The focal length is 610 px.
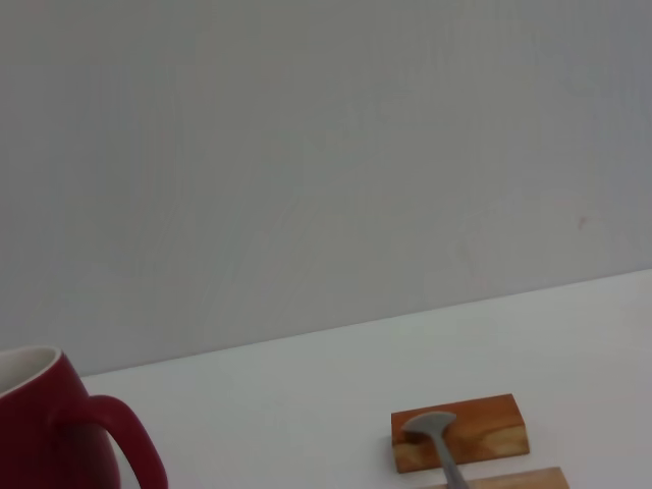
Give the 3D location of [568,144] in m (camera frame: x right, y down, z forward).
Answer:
(0.169, -0.073, 0.445)

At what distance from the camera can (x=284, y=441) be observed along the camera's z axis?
33.9cm

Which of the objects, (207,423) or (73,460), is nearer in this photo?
(73,460)

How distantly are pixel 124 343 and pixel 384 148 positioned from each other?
260mm

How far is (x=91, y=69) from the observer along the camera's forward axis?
17.13 inches

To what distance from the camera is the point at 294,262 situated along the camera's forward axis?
47.6cm

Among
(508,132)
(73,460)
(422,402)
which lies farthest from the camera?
(508,132)

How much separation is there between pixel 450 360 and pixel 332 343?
4.06 inches

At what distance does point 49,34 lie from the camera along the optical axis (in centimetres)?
42.9

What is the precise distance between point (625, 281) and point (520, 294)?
74 mm

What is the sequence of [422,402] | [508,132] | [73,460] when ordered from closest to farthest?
[73,460], [422,402], [508,132]

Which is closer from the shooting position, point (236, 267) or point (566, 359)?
point (566, 359)

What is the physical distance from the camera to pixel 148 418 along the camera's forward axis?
0.407m

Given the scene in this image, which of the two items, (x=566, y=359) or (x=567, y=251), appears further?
(x=567, y=251)

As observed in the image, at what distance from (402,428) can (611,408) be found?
103mm

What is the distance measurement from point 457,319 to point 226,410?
0.178 meters

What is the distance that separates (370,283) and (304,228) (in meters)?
0.068

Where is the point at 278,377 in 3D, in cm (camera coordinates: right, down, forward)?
(-3.7, 9.1, 42.5)

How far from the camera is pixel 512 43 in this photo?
1.393 feet

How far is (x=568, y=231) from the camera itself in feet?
1.522

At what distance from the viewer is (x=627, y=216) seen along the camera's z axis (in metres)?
0.460

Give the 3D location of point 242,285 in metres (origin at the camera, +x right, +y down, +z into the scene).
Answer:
(-0.070, 0.031, 0.482)

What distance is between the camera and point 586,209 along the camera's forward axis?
0.459 m
